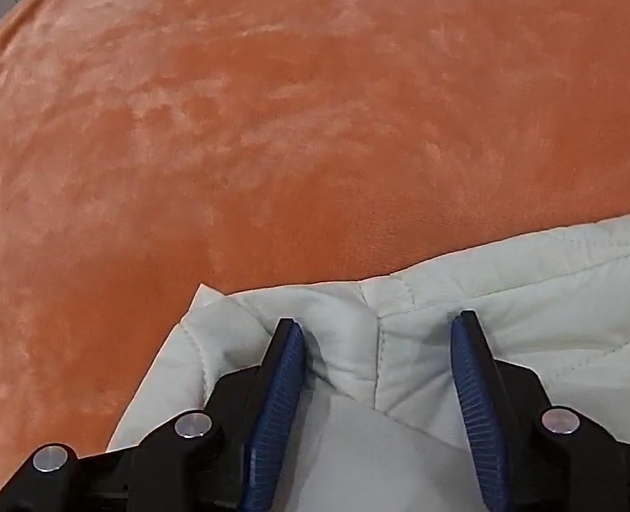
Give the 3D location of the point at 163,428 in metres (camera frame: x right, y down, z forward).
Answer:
(-0.027, 0.030, 0.080)

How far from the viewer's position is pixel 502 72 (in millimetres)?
167

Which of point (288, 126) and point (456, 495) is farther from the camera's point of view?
point (288, 126)

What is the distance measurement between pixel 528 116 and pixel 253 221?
99 millimetres

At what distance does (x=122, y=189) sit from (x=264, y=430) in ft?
0.375

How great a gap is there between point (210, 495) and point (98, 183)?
0.437 ft

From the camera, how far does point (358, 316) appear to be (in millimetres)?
123

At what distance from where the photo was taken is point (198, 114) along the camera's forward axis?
18.0 centimetres

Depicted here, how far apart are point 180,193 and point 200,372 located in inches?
2.58

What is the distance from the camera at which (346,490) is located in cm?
9.9

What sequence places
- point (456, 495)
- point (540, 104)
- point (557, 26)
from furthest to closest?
point (557, 26) → point (540, 104) → point (456, 495)

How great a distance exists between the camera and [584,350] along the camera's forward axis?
0.366 ft

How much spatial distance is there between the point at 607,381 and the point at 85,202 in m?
0.174

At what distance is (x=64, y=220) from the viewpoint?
0.163m

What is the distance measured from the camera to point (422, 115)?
0.530 feet

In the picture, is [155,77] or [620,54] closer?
[620,54]

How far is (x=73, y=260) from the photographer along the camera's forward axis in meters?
0.153

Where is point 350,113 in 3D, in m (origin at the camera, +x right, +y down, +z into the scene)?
(0.012, -0.050, 0.167)

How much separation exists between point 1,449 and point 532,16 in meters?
0.261

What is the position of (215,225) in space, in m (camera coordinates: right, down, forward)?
(-0.031, -0.009, 0.151)

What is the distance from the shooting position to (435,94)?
0.544ft

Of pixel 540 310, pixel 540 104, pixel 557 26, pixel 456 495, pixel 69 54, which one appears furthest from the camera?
pixel 69 54

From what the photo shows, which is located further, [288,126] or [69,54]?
[69,54]
